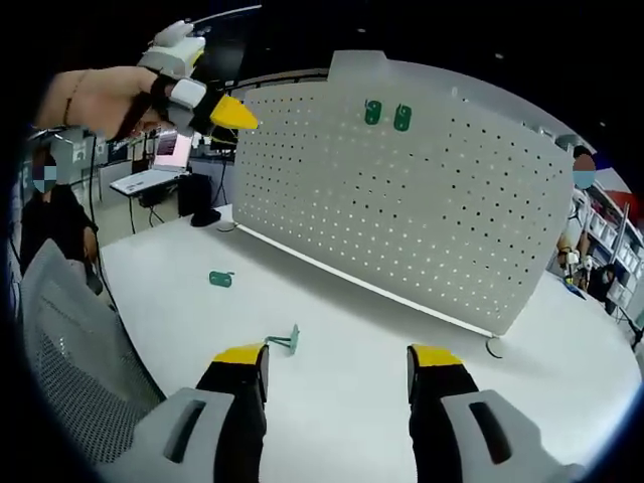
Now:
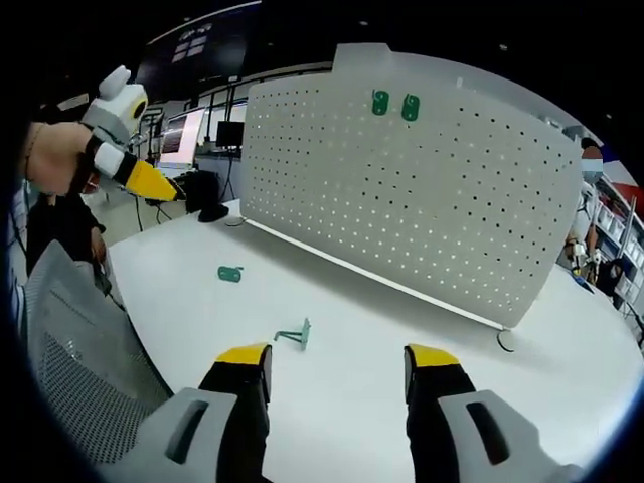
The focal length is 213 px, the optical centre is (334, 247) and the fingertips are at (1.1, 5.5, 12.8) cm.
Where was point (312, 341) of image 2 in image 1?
[302, 346]
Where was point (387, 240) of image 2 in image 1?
[376, 249]
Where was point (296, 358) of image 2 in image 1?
[286, 362]
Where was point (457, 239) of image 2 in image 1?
[445, 248]
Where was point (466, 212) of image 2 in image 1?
[455, 222]
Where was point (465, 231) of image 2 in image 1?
[454, 241]
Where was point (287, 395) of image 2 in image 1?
[282, 397]
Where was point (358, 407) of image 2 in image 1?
[348, 410]
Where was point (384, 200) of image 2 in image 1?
[374, 209]
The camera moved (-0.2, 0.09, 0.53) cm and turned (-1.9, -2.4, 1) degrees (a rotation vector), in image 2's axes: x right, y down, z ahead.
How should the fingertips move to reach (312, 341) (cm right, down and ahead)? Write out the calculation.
Same point in image 1: (302, 346)
Lens distortion: small
Corrected for the turn = (302, 346) rotated by (1.9, 2.4, -1) degrees = (313, 338)
Shift in y = 338 − 341 = -3 px, too small to triangulate
Depth ≈ 26.0 cm
Right of the camera ≈ -2.9 cm
Down from the camera ≈ 12.4 cm
From the fingertips = (right, down, depth) − fingertips = (-2.9, 12.4, 26.0) − (1.1, 5.5, 12.8) = (-4.0, 6.9, 13.2) cm
Would the fingertips close on that exact spot? no
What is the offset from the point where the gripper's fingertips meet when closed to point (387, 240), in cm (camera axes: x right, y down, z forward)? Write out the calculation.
Same point in image 1: (376, 249)
Lens distortion: small
Corrected for the turn = (376, 249) rotated by (1.9, 2.4, -1) degrees = (385, 241)
Shift in x = 385 − 387 = -2 px, too small to triangulate
Depth ≈ 36.7 cm
Right of the camera ≈ 9.4 cm
Down from the camera ≈ -1.1 cm
From the fingertips = (right, down, depth) − fingertips = (9.4, -1.1, 36.7) − (1.1, 5.5, 12.8) = (8.3, -6.6, 23.9) cm
Would the fingertips close on that exact spot? no
